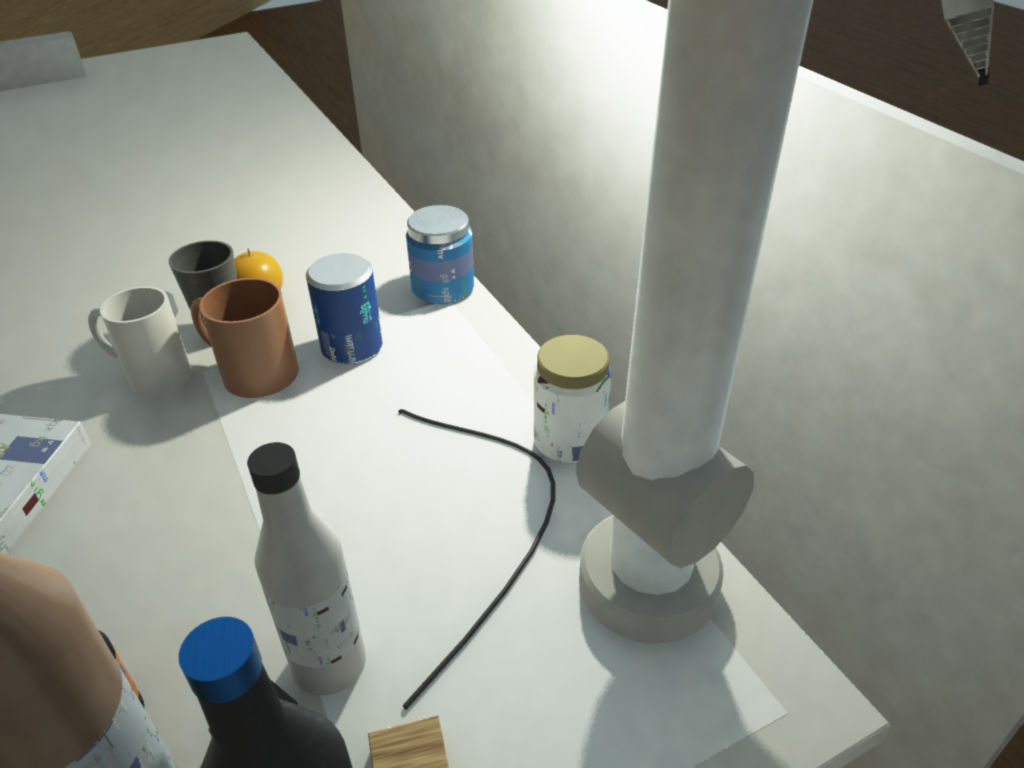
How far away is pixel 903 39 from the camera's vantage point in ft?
13.505

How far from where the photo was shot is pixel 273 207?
4.159 feet

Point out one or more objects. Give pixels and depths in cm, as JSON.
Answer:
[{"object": "bottle", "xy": [304, 577], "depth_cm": 56.0}, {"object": "jar", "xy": [569, 394], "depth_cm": 77.5}]

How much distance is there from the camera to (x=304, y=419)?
0.896 meters

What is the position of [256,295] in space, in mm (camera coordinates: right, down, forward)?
(-288, -100, 936)

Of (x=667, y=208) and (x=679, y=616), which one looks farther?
(x=679, y=616)

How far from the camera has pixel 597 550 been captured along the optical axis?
70.9cm

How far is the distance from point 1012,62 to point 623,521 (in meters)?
4.229

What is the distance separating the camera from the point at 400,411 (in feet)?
2.942

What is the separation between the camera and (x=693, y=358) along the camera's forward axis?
51.9 centimetres

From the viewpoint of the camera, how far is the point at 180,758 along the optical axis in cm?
61.2

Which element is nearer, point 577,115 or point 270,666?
point 270,666

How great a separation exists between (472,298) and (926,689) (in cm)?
69.9

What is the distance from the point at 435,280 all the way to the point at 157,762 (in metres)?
0.637

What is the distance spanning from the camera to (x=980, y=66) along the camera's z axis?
68.2 centimetres

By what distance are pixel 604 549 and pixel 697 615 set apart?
0.094 m

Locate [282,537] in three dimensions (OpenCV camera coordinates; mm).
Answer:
(-151, 101, 547)
